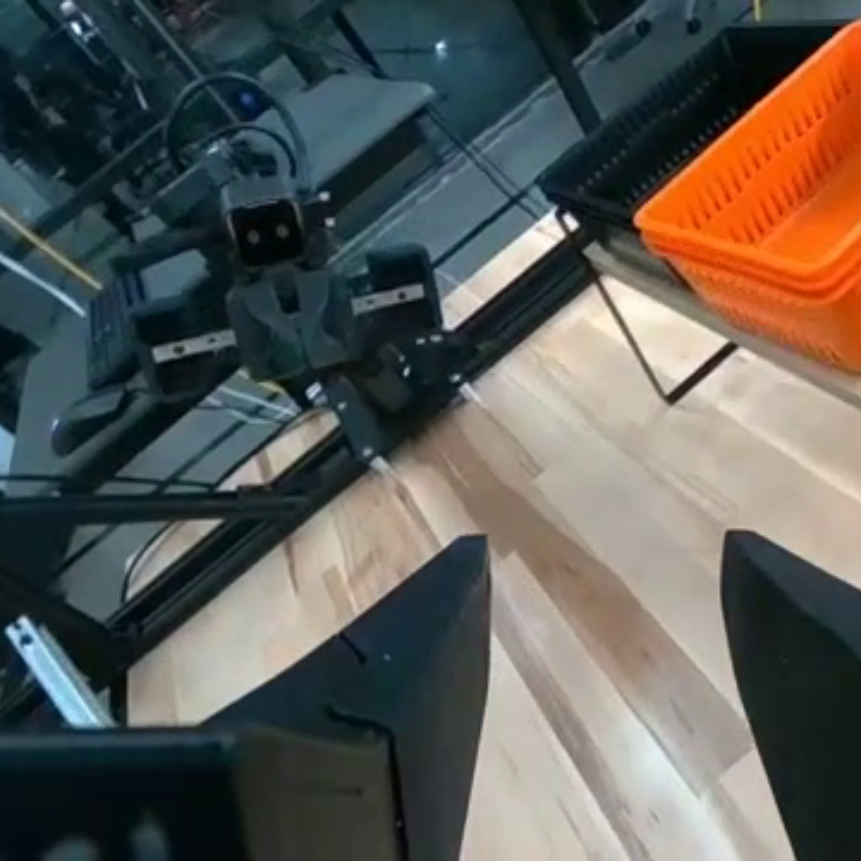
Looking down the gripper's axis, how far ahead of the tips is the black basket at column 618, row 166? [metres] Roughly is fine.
The black basket at column 618, row 166: 0.40 metres.
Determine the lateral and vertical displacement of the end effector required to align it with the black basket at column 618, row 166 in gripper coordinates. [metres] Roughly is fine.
Shift 0.04 metres right and 0.04 metres up.
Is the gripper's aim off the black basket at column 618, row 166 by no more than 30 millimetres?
No
